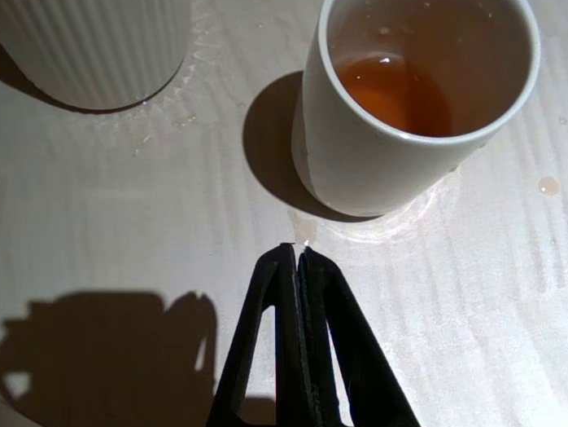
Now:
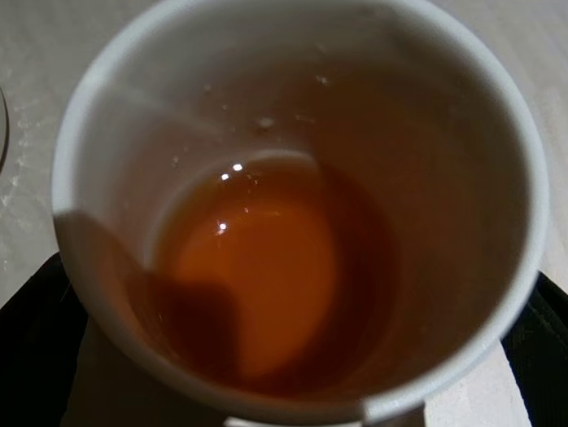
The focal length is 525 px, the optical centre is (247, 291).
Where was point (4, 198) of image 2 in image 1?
[185, 78]
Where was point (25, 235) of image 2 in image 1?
[199, 104]
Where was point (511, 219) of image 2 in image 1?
[522, 74]
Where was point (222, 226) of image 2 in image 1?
hidden
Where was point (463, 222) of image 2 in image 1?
[496, 82]
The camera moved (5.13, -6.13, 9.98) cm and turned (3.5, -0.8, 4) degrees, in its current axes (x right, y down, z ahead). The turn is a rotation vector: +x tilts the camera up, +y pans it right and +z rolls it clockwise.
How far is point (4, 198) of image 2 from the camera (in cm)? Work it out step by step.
Match in image 1: (185, 78)
Lens distortion: small
Corrected for the turn = (185, 78) rotated by (-3.5, 0.8, -4) degrees = (180, 119)
Disparity in x = 180 - 4 = 176 px
Pixels from centre = 180 - 247 = -67 px
Depth = (focal length * move right - pixels from centre * move ahead) / disparity = (525 * 5.13 - (-67) * 9.98) / 176 = (2693.25 - (-668.66)) / 176 = 3361.91 / 176 = 19.1 cm
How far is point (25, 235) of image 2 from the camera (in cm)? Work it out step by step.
Match in image 1: (199, 104)
Lens distortion: small
Corrected for the turn = (199, 104) rotated by (-3.5, 0.8, -4) degrees = (196, 143)
Disparity in x = 196 - 25 = 171 px
Pixels from centre = 196 - 247 = -51 px
Depth = (focal length * move right - pixels from centre * move ahead) / disparity = (525 * 5.13 - (-51) * 9.98) / 171 = (2693.25 - (-508.98)) / 171 = 3202.23 / 171 = 18.7 cm
